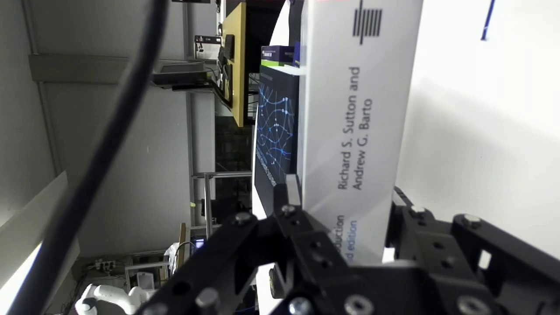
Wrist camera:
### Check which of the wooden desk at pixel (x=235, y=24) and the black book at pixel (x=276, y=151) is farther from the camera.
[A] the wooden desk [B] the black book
A

